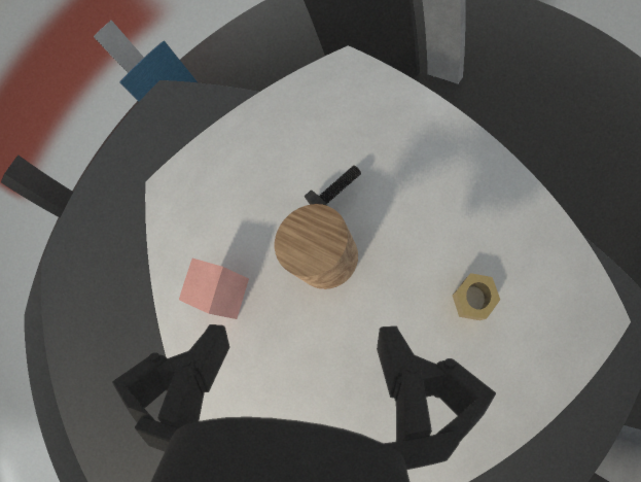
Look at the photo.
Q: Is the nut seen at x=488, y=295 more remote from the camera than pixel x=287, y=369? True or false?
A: False.
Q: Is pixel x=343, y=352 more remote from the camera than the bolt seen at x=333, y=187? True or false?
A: False.
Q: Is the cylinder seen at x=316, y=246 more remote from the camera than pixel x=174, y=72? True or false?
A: False.
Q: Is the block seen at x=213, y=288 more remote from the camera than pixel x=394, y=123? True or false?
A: False.
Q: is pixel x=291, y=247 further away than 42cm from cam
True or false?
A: False.
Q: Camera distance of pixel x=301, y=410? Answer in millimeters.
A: Approximately 181mm.
